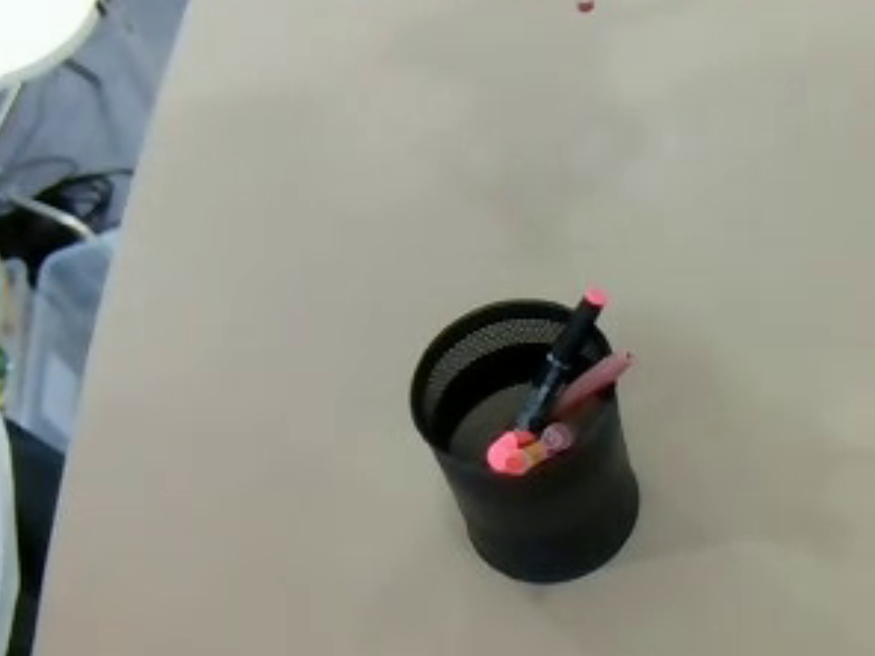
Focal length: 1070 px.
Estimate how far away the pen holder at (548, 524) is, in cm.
47.3
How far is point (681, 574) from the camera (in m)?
0.475
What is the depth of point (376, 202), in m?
0.624
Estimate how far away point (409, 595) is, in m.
0.489
